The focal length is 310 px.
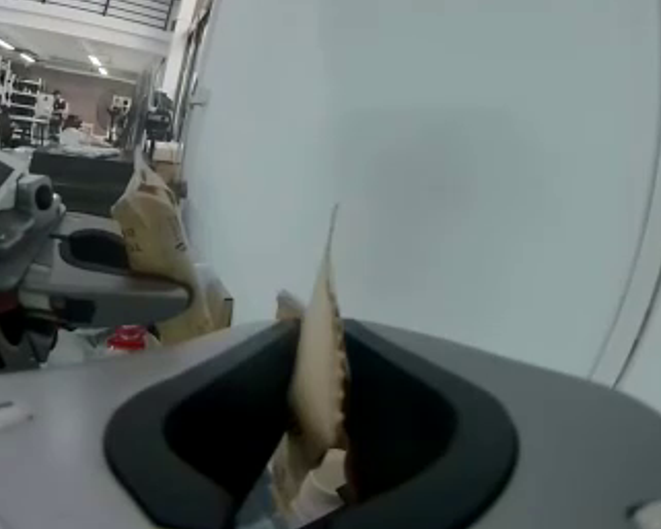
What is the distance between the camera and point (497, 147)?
345 mm

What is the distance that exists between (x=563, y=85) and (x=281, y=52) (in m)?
0.81

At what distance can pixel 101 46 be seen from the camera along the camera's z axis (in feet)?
13.00

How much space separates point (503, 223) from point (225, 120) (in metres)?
1.23

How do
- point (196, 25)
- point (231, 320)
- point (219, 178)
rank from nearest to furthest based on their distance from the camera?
point (231, 320) < point (219, 178) < point (196, 25)

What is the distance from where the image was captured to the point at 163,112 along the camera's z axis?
5.740ft

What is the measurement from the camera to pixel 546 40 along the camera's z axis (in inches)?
10.40

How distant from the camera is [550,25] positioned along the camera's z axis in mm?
255

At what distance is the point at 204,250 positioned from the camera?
1417mm

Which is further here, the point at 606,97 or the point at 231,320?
the point at 231,320

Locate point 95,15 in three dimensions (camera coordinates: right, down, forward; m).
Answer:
(-4.318, -4.131, 3.511)

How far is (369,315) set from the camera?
54.7 centimetres

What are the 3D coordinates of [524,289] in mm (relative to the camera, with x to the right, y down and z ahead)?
(223, 39, 343)

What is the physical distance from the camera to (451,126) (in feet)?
1.28

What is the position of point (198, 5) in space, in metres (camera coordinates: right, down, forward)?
(-2.280, -4.224, 3.759)

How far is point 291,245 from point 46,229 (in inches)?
23.05

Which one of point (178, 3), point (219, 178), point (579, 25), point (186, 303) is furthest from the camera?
point (178, 3)

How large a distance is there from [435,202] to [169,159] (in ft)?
8.23

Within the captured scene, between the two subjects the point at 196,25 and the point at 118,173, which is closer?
the point at 118,173

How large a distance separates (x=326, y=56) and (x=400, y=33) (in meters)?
0.23

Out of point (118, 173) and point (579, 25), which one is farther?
point (118, 173)

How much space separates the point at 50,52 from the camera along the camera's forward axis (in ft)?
12.50

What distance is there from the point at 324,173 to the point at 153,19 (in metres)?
6.34
